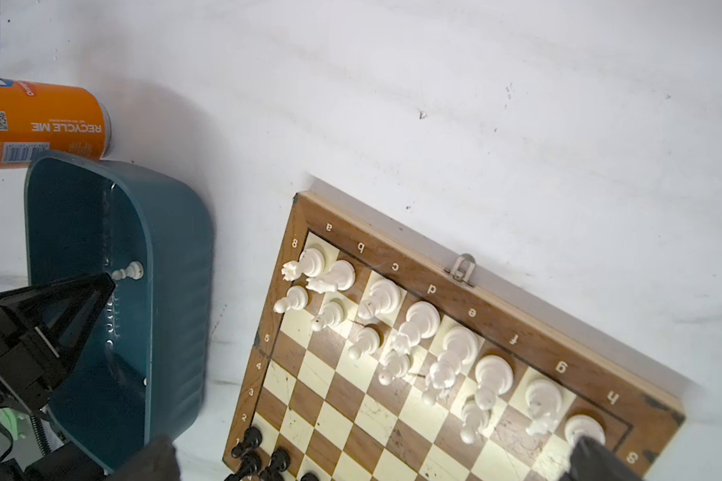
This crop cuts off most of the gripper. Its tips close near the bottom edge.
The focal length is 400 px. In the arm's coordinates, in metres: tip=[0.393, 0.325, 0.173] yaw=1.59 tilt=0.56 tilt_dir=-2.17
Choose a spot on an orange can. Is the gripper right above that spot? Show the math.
Orange can: at (9, 120)
Going straight down, the gripper lands at: (492, 283)
Error right in the image ≈ -0.341 m
Error up in the image ≈ 0.096 m
Image right, in the arm's axes = (cos(yaw), sin(yaw)) = (cos(1.59), sin(1.59)) = (-0.019, 1.000)
Image up, in the arm's axes = (-sin(yaw), cos(yaw)) = (-1.000, -0.019)
Move = error right × image right + error up × image up = -0.341 × (-0.019, 1.000) + 0.096 × (-1.000, -0.019) = (-0.090, -0.343) m
Goal = tip + move = (0.393, 0.325) + (-0.090, -0.343) = (0.303, -0.018) m
Length of the move = √((-0.090)² + (-0.343)²) = 0.355 m
Lined up (within 0.02 m)? 0.355 ≥ 0.02, so no
